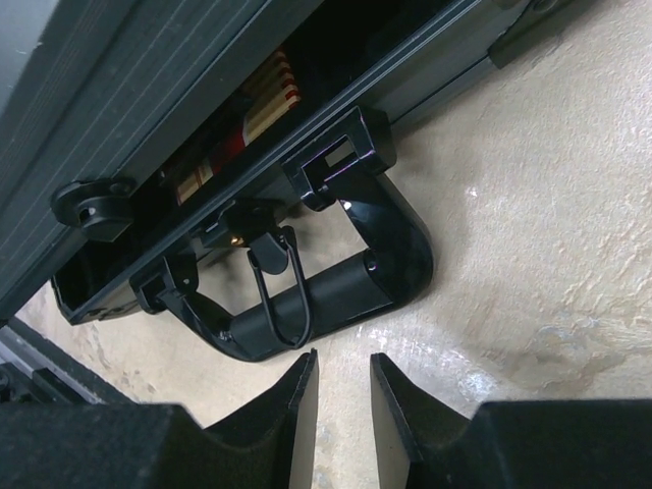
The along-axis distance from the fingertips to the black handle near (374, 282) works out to 1.1 in.
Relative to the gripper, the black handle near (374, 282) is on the right.
